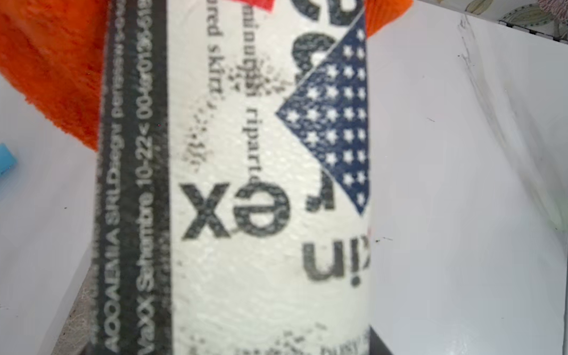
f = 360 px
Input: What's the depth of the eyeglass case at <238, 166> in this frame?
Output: Its depth is about 2.5 in.
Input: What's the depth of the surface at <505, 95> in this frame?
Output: Its depth is about 18.5 in.
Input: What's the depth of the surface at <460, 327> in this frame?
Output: Its depth is about 13.9 in.
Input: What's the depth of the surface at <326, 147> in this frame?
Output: Its depth is about 2.8 in.
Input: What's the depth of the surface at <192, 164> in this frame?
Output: Its depth is about 2.4 in.
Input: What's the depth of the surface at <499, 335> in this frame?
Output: Its depth is about 13.9 in.
